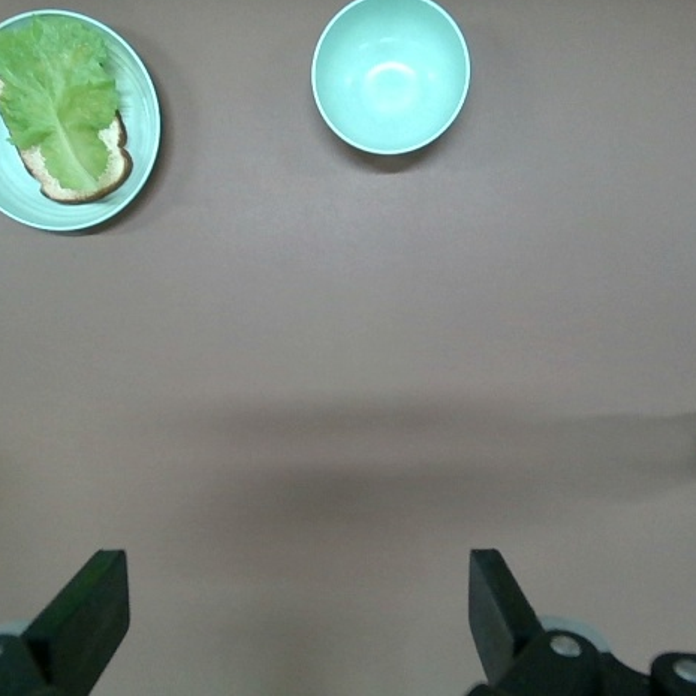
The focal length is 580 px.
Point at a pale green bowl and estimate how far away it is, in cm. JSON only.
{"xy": [389, 60], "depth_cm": 53.2}
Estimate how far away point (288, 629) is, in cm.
61.5
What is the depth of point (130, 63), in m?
0.538
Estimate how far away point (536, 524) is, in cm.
58.9
